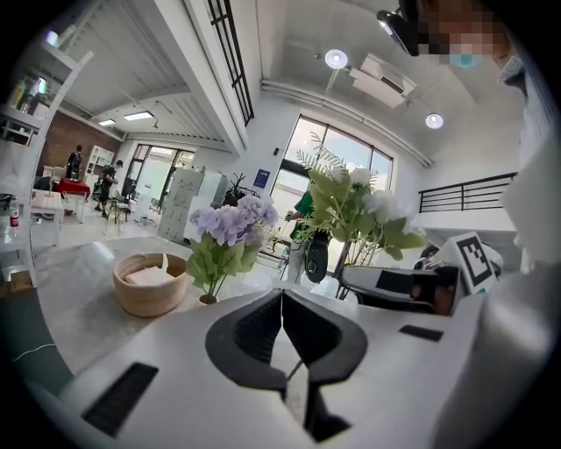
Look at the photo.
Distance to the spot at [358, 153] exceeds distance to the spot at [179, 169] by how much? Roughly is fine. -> Something like 0.8 metres.
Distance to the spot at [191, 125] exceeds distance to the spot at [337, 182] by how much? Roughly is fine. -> Something like 2.4 metres.
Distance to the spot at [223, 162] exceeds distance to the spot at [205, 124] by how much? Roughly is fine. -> Something like 0.7 metres.
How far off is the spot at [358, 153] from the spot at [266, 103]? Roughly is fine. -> It comes to 3.2 metres.
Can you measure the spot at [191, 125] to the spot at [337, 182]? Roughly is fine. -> Approximately 4.1 metres.
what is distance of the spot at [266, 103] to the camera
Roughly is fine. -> Roughly 3.1 metres.
